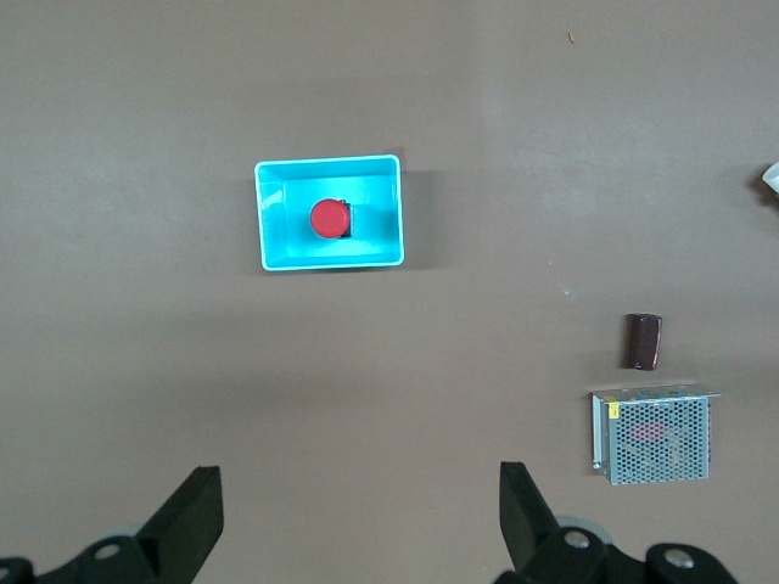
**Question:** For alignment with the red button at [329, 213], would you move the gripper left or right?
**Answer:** left

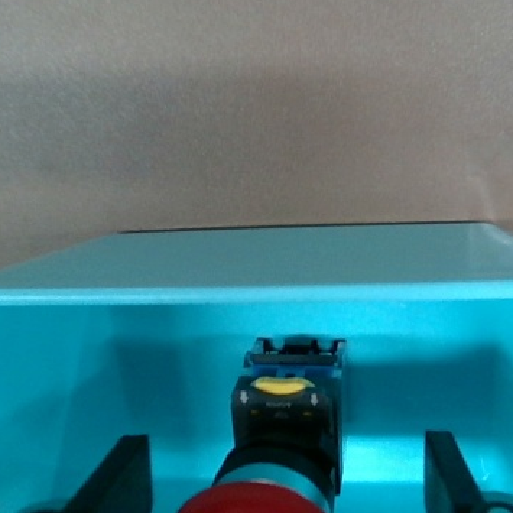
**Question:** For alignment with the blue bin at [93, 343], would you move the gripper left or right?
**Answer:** left

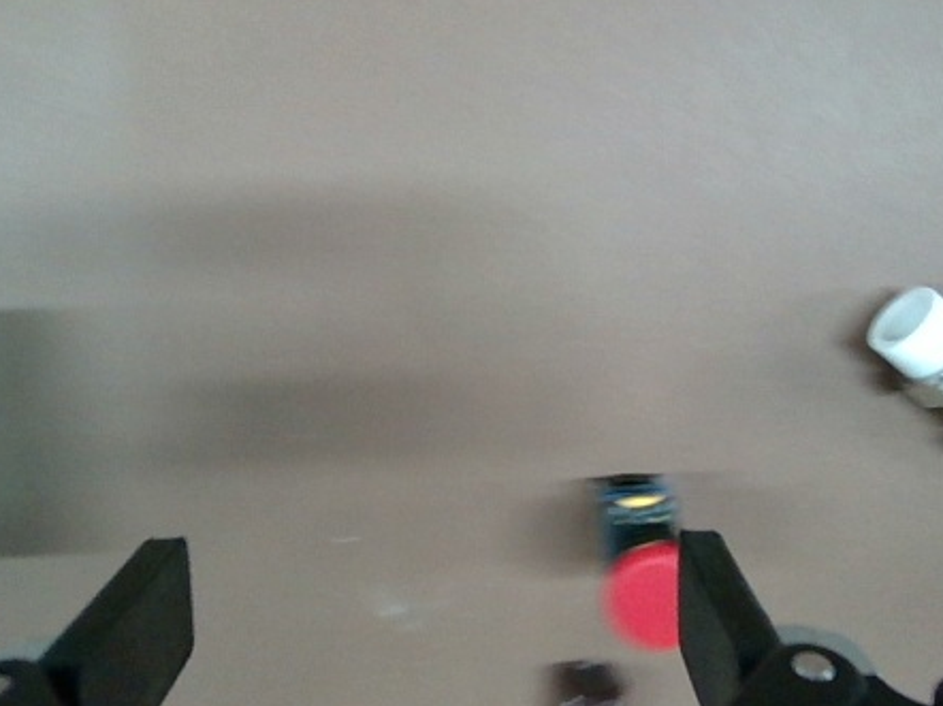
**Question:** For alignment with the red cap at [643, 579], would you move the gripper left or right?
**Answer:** right

